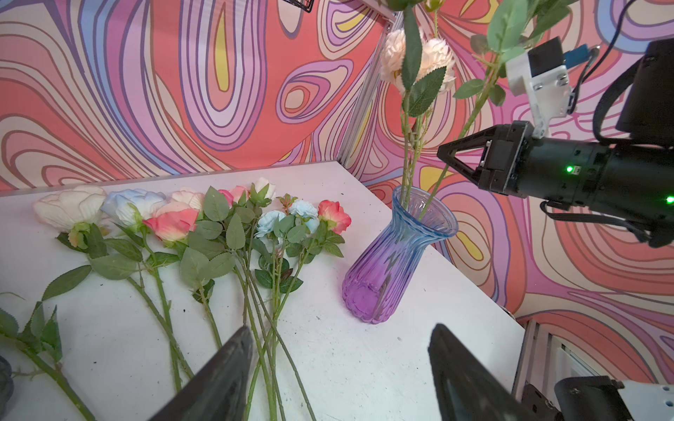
Measured along the approach axis, the fingertips are short of the vase @ <377, 278> by 22.6 cm.
Straight-line range from the fingertips to the stem @ <59, 379>: 33.9 cm.
The lateral shift required before the jaws line up with the vase @ <377, 278> is 6.5 cm to the right.
